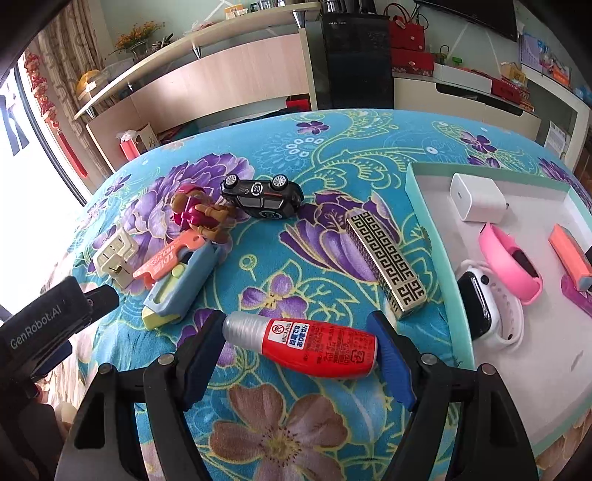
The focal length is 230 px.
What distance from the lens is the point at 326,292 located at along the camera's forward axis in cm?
14.1

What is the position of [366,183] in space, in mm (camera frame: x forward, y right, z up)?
(196, 66, 66)

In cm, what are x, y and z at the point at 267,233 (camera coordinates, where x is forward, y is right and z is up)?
(17.9, -2.2, 1.7)

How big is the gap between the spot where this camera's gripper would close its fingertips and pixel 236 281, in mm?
53

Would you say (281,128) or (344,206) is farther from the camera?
(281,128)

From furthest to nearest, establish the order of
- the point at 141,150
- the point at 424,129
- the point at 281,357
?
the point at 141,150 > the point at 424,129 > the point at 281,357

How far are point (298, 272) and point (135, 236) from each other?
0.633 feet

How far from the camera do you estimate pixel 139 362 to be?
0.405ft

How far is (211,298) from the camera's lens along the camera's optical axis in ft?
0.49

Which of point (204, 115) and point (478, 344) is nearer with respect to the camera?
point (478, 344)

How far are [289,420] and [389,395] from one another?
0.05 meters

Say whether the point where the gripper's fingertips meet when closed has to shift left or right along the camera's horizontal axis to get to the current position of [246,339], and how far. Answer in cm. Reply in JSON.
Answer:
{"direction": "left", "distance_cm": 2.4}

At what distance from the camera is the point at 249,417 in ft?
0.33

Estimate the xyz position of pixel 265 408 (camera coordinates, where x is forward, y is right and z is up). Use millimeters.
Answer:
(102, -16, -84)

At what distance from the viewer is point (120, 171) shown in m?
0.36

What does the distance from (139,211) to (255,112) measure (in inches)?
55.44

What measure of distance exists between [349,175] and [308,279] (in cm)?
11.6

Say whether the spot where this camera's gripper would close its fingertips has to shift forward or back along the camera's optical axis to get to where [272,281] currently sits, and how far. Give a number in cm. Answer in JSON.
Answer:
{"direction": "forward", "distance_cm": 2.2}

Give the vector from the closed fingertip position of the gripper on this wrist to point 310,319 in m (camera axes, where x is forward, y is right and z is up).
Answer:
(0.002, 0.008, -0.002)

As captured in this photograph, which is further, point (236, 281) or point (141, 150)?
point (141, 150)

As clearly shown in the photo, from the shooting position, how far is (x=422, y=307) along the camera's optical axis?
0.12 m

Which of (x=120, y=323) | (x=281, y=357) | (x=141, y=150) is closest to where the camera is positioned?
(x=281, y=357)

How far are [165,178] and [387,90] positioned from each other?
3.799 ft

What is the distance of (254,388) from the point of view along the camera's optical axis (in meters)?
0.11

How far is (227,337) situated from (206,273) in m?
0.07

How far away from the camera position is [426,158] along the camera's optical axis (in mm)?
205

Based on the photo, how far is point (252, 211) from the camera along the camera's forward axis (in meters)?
0.18
